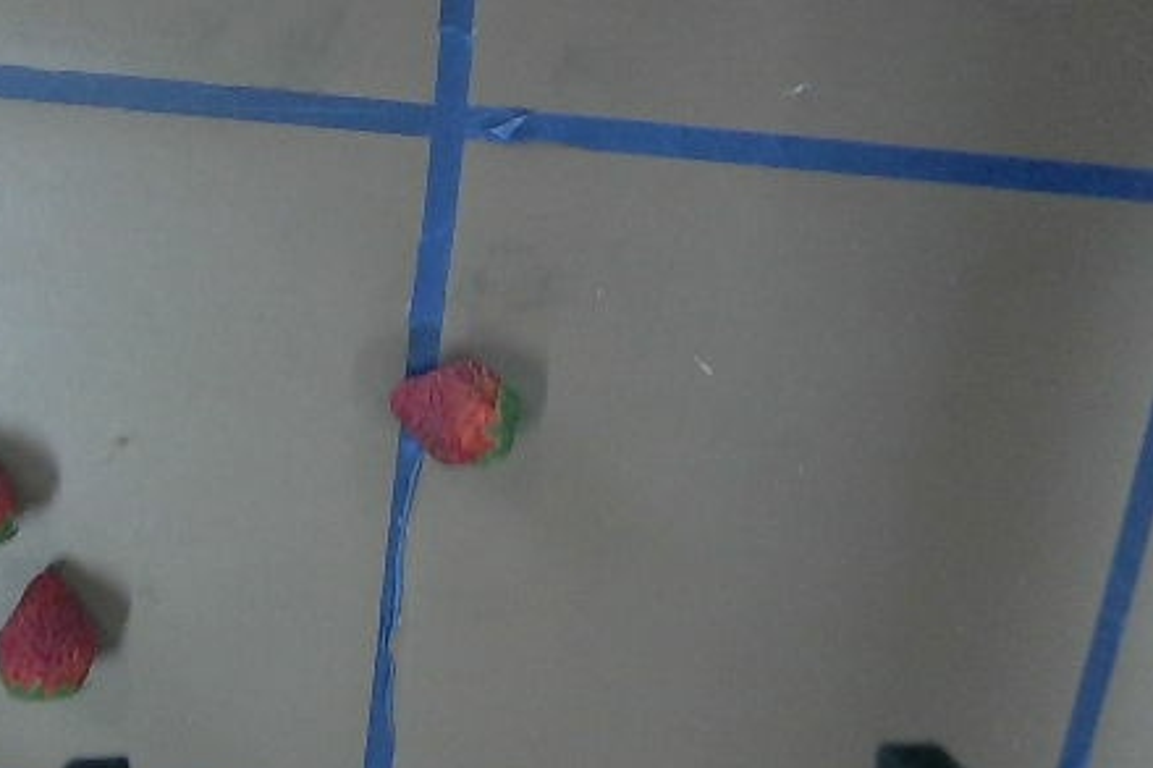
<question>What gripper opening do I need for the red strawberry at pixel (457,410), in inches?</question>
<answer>1.3</answer>
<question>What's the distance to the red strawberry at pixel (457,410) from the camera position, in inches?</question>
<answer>14.2</answer>
